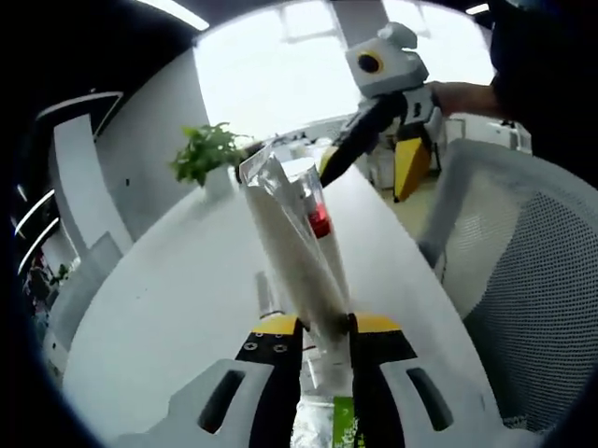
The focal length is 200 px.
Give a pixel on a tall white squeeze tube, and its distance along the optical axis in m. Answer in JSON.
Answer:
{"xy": [291, 247], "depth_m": 0.076}

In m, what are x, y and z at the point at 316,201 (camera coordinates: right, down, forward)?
(-0.002, -0.020, 0.134)

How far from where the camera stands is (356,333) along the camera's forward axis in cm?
8.5

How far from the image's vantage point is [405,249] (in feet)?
0.877

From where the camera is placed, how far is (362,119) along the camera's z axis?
0.614 ft

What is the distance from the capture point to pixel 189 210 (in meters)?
0.803

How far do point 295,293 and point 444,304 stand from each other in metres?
0.182

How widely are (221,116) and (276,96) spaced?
0.642 m

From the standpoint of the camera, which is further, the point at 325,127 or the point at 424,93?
the point at 325,127

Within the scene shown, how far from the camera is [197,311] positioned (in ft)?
0.840

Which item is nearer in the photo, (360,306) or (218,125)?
(360,306)

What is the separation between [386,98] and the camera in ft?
0.559

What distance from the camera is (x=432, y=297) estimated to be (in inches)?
7.50

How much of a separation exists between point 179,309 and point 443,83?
52.9cm

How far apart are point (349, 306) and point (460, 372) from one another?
14.7 cm

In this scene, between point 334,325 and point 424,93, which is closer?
point 334,325

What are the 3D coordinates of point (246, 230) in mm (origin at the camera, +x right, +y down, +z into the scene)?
(-174, 0, 450)

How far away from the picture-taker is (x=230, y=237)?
1.435 feet
